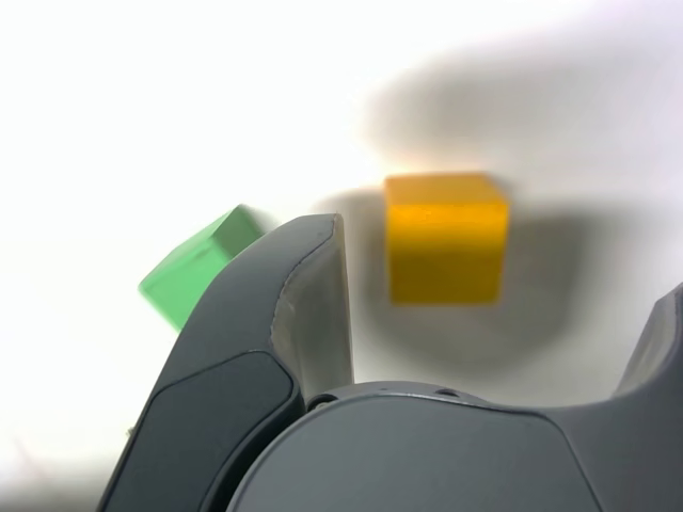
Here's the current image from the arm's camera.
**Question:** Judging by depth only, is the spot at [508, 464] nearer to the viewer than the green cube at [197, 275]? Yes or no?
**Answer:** yes

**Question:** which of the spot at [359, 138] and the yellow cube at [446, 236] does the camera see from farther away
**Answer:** the spot at [359, 138]

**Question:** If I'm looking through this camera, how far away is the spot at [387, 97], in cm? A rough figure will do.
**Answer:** 16 cm

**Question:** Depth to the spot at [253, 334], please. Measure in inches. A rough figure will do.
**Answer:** 3 in

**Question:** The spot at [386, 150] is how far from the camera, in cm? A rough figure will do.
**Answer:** 17 cm

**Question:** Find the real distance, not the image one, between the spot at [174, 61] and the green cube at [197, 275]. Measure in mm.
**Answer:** 85 mm

